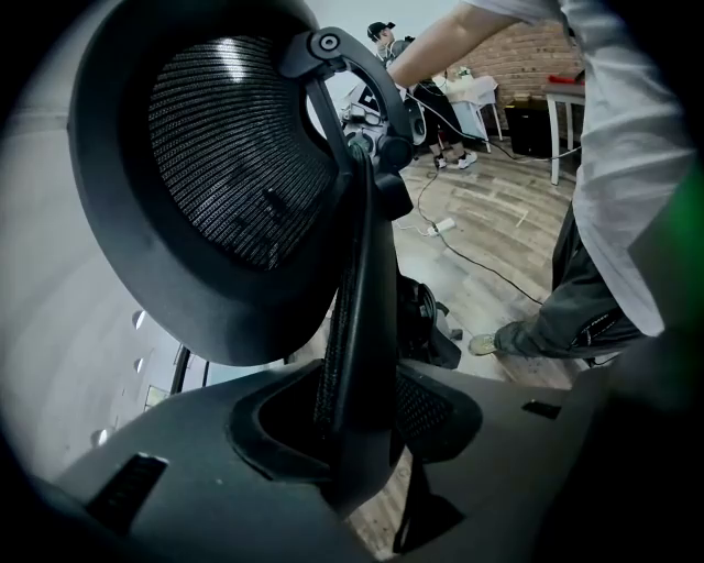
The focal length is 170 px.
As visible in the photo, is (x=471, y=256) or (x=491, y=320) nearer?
(x=491, y=320)

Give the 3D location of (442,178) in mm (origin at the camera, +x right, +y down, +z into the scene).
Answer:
(1222, -1377, 1889)

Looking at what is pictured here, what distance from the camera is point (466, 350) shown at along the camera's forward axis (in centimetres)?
90.6

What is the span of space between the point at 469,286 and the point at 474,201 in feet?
3.294

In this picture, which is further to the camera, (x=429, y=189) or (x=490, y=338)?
(x=429, y=189)

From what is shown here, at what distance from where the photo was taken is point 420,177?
219.3 cm

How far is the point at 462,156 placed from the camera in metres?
1.642

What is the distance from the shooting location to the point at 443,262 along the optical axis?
1338 millimetres

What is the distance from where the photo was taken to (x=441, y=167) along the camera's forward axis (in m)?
2.012

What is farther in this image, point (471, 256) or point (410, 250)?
point (410, 250)

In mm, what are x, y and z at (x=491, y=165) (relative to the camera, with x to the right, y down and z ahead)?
(1719, -1425, 1456)

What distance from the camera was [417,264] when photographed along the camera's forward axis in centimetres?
149.7

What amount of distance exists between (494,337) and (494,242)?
0.780 m

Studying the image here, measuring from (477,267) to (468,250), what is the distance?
198 millimetres

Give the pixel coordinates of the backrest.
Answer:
(358, 287)

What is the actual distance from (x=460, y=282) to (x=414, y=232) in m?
0.797

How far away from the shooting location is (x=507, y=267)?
3.191 ft

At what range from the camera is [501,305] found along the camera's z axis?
0.900 m
